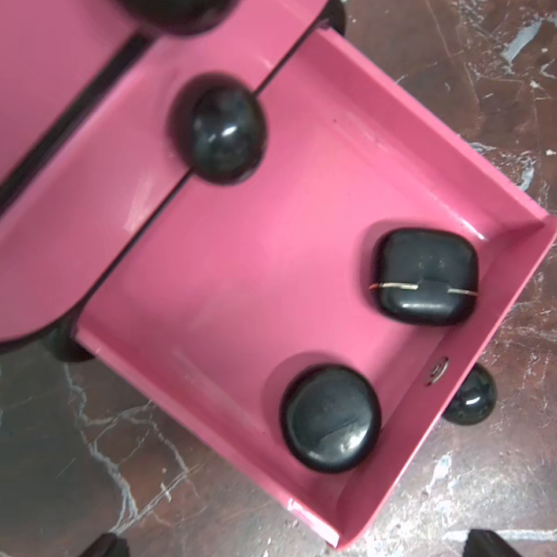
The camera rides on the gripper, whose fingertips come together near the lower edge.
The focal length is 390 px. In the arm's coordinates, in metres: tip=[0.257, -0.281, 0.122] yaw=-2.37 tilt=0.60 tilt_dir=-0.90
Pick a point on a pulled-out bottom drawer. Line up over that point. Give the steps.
Pulled-out bottom drawer: pixel (251, 283)
Where the gripper would land: (283, 470)
Gap right in the image ≈ -0.016 m
Gap up in the image ≈ 0.085 m
Image right, in the arm's axes = (cos(yaw), sin(yaw)) = (cos(-2.37), sin(-2.37)) = (-0.717, -0.697)
Image up, in the arm's axes = (-sin(yaw), cos(yaw)) = (0.697, -0.717)
Move = gap right × image right + gap up × image up = -0.016 × (-0.717, -0.697) + 0.085 × (0.697, -0.717) = (0.071, -0.050) m
Target = tip + move = (0.257, -0.281) + (0.071, -0.050) = (0.328, -0.331) m
Length of the move = √(0.071² + (-0.050)²) = 0.087 m
Lined up already (within 0.02 m)? 0.087 ≥ 0.02, so no
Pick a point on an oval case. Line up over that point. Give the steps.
Oval case: pixel (330, 418)
Where the gripper would land: (283, 470)
Gap right in the image ≈ 0.022 m
Gap up in the image ≈ 0.022 m
Image right, in the arm's axes = (cos(yaw), sin(yaw)) = (cos(-2.37), sin(-2.37)) = (-0.717, -0.697)
Image up, in the arm's axes = (-sin(yaw), cos(yaw)) = (0.697, -0.717)
Move = gap right × image right + gap up × image up = 0.022 × (-0.717, -0.697) + 0.022 × (0.697, -0.717) = (0.000, -0.031) m
Target = tip + move = (0.257, -0.281) + (0.000, -0.031) = (0.257, -0.312) m
Length of the move = √(0.000² + (-0.031)²) = 0.031 m
Lined up already (within 0.02 m)? 0.031 ≥ 0.02, so no
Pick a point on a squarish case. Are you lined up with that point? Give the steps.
Squarish case: pixel (427, 276)
Where the gripper would land: (283, 470)
Gap right in the image ≈ 0.067 m
Gap up in the image ≈ 0.084 m
Image right, in the arm's axes = (cos(yaw), sin(yaw)) = (cos(-2.37), sin(-2.37)) = (-0.717, -0.697)
Image up, in the arm's axes = (-sin(yaw), cos(yaw)) = (0.697, -0.717)
Move = gap right × image right + gap up × image up = 0.067 × (-0.717, -0.697) + 0.084 × (0.697, -0.717) = (0.011, -0.107) m
Target = tip + move = (0.257, -0.281) + (0.011, -0.107) = (0.268, -0.388) m
Length of the move = √(0.011² + (-0.107)²) = 0.108 m
Lined up (within 0.02 m)? 0.108 ≥ 0.02, so no
